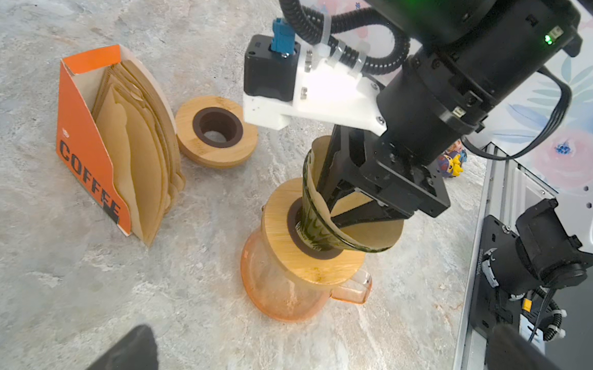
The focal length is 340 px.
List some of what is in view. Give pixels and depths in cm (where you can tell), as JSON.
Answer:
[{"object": "orange jug", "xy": [284, 292], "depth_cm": 38.0}, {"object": "wooden ring", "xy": [281, 250]}, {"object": "brown paper filter", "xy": [366, 228], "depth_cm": 28.0}, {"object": "green dripper", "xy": [316, 221], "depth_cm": 28.4}]

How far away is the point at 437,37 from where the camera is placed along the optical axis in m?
0.162

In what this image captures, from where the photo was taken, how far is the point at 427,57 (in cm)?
19.2

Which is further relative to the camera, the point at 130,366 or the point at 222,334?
the point at 222,334

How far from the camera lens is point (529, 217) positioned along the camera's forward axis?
1.410 feet

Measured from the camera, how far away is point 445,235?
51.8cm

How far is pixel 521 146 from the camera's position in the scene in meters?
0.680

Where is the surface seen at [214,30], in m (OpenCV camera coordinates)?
(-0.134, -0.244, 0.567)

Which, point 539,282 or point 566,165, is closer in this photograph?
point 539,282

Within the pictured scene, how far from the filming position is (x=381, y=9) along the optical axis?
0.155m

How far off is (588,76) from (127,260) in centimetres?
74.1

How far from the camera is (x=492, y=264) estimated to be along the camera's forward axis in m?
0.488

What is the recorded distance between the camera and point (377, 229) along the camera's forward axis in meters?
0.279

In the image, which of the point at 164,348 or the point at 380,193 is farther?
the point at 164,348

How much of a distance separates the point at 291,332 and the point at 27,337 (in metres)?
0.217

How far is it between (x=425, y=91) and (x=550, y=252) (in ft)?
1.102

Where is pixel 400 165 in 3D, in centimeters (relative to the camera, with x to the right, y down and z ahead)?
(6.5, -1.2, 20.6)

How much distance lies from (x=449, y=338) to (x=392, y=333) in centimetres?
8.3
